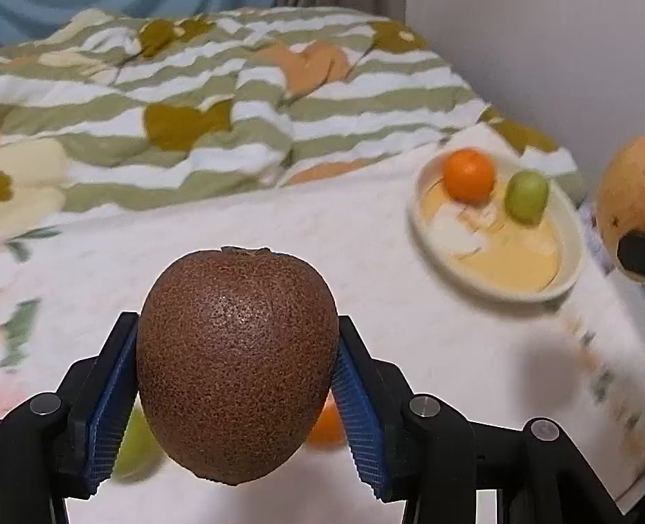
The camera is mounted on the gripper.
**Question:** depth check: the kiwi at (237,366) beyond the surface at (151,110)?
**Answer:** nope

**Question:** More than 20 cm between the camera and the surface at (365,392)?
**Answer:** nope

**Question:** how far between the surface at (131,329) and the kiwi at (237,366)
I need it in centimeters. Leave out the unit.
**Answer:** 3.1

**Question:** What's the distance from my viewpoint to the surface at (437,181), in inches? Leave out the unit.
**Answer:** 17.5

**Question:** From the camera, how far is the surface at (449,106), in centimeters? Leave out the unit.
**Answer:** 88.8

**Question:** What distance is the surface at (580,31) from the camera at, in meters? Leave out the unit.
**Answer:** 0.732

